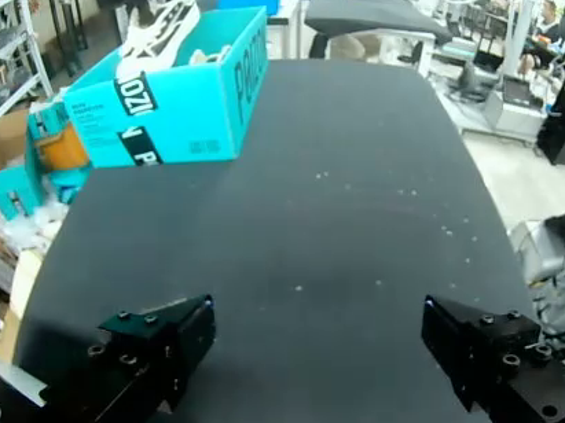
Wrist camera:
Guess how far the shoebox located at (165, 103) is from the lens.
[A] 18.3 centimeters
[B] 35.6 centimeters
[B]
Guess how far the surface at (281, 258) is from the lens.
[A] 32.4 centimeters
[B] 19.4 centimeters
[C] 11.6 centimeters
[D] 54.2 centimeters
[A]
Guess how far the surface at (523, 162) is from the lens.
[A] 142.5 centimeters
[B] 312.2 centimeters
[A]
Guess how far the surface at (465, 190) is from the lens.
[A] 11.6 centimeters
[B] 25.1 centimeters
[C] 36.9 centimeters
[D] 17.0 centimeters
[C]
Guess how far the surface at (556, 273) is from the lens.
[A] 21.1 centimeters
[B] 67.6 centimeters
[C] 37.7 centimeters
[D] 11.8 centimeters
[B]
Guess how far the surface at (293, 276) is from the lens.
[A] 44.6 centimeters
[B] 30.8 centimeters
[B]
